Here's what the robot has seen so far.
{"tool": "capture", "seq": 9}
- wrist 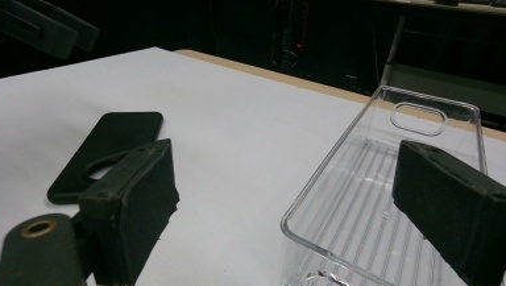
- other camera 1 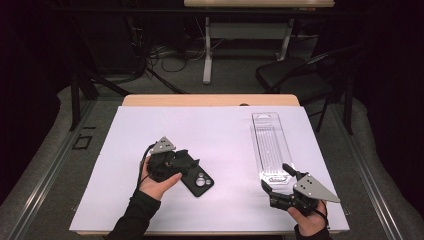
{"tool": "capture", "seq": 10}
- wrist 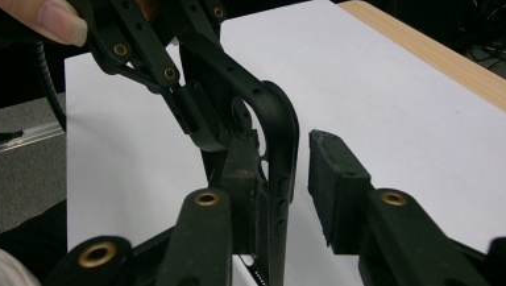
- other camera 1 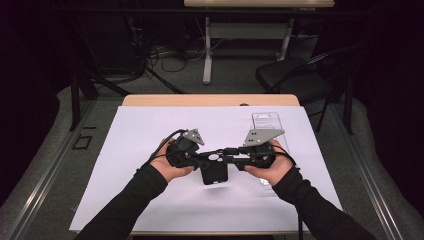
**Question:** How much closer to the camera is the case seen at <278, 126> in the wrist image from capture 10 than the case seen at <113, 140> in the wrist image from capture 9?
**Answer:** 22.4 cm

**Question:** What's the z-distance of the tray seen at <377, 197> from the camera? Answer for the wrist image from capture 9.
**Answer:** 27.3 cm

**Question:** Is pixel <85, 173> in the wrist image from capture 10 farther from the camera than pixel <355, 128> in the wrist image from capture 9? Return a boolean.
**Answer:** true

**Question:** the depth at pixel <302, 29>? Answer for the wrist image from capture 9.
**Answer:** 206.1 cm

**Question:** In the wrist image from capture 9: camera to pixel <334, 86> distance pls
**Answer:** 210.6 cm

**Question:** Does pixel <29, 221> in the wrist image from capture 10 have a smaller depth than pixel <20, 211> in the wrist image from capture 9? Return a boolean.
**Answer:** false

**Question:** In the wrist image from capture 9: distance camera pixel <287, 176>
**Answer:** 29.9 cm

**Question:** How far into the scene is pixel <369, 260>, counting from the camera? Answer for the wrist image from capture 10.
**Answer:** 7.3 cm

